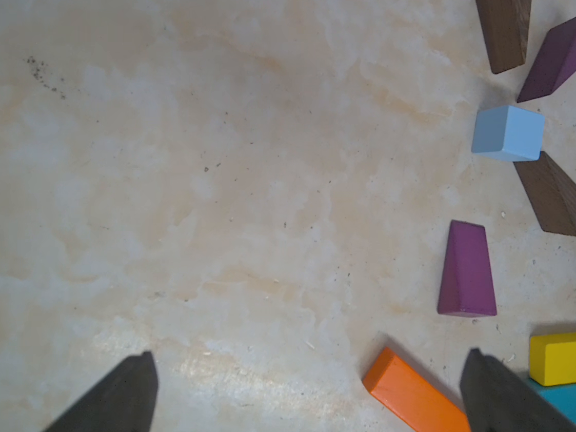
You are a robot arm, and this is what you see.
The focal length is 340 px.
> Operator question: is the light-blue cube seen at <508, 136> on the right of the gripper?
Yep.
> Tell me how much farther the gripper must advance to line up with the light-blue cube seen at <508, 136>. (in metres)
Approx. 0.150 metres.
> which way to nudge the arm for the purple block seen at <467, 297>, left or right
Right.
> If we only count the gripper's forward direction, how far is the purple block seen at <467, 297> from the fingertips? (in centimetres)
Approx. 10.8 centimetres.
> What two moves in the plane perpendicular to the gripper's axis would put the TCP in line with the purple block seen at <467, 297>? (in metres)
0.112 metres to the right, 0.086 metres down.
